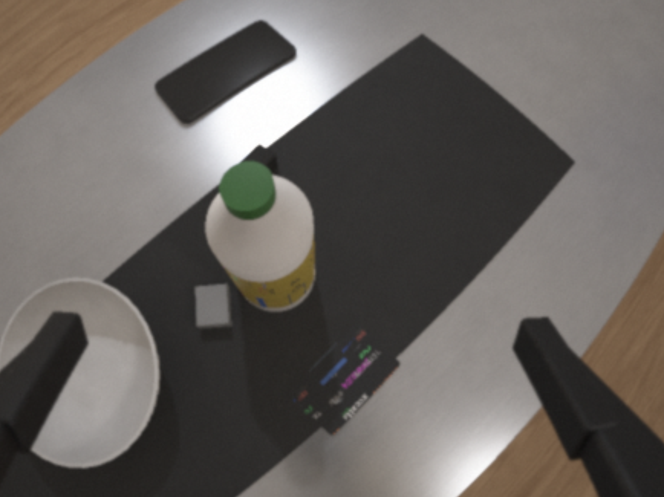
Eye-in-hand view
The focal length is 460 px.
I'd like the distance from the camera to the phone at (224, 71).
18.7 inches
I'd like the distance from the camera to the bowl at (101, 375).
14.6 inches
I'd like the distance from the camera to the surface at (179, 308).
15.7 inches
